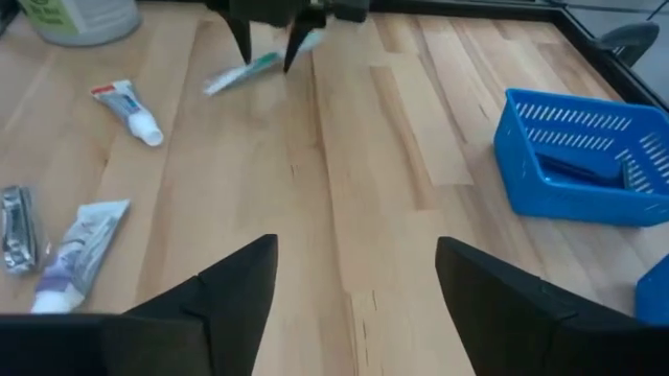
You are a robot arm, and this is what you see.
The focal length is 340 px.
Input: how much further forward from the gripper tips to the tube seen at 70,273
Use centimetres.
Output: Only counting the approach direction, the tube seen at 70,273 is forward of the fingertip plane by 7.6 centimetres.
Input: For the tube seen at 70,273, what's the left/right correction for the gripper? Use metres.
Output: To line the gripper up with the tube seen at 70,273, it needs to move 0.168 metres to the left.
